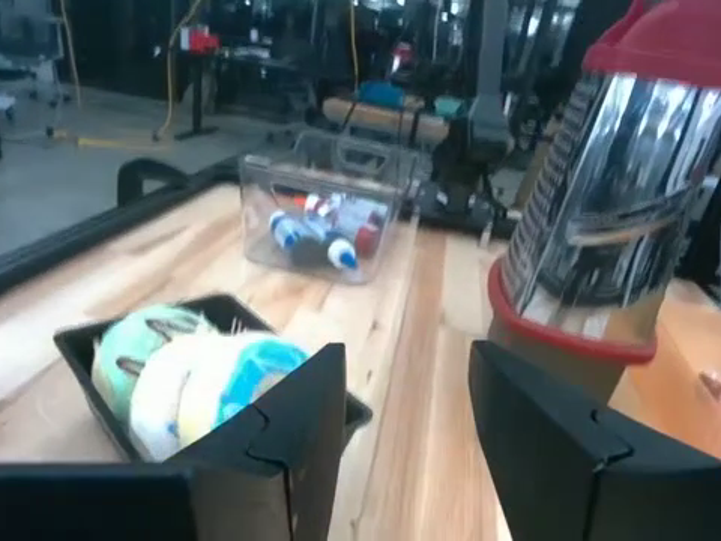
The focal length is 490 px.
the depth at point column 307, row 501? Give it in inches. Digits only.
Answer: 2.6
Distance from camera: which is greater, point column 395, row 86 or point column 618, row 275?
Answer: point column 395, row 86
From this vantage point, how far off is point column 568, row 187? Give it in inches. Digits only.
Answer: 12.5
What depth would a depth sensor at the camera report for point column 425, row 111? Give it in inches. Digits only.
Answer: 80.6
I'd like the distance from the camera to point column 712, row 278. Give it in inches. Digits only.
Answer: 27.3
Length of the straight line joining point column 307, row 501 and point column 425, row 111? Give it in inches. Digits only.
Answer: 83.4
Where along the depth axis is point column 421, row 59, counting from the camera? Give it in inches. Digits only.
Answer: 79.8
